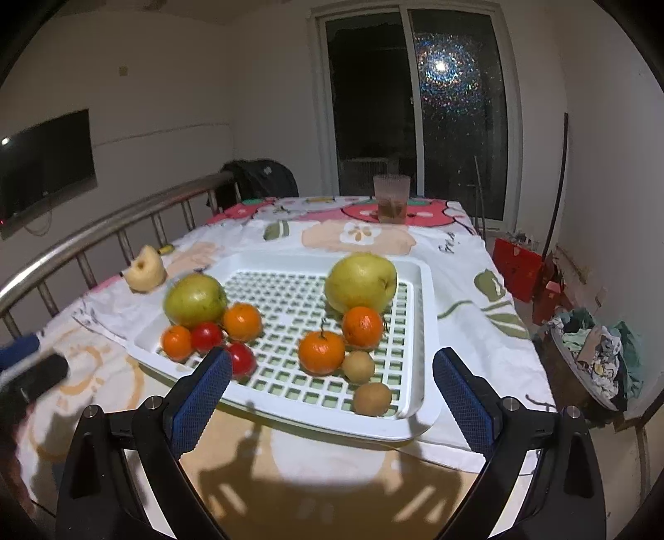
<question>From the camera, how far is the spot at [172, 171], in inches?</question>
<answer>62.4 in</answer>
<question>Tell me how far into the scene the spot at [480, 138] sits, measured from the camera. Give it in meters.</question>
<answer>1.480 m</answer>
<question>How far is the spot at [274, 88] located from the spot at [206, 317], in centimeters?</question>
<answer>225.2 cm</answer>
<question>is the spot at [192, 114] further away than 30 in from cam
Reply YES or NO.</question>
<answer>YES</answer>
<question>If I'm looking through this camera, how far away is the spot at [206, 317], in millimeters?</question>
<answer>237 mm</answer>
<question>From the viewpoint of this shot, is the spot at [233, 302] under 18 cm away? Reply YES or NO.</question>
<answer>NO</answer>
